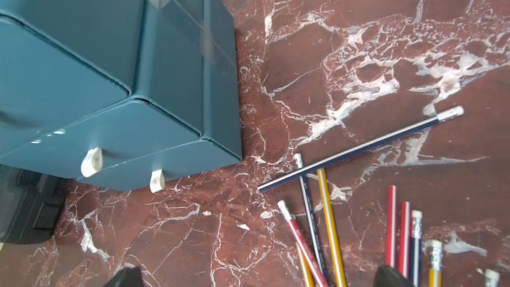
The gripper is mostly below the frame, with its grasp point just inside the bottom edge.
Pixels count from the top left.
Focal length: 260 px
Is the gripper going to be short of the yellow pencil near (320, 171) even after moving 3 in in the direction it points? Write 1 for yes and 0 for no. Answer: 1
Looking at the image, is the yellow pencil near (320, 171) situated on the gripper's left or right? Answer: right
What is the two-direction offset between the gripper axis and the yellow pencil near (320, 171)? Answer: right 2.4 in, down 2.2 in
